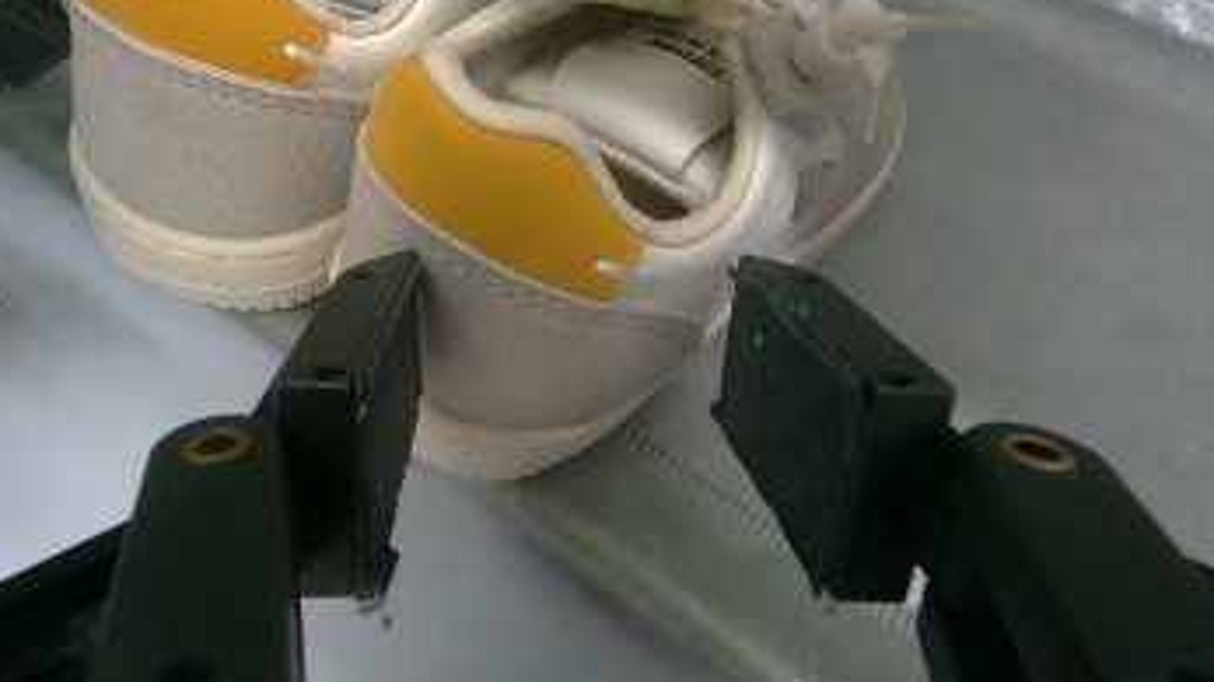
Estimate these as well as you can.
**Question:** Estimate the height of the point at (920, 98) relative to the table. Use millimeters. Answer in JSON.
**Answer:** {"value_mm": 0}

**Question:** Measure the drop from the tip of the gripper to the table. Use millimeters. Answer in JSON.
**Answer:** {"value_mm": 47}

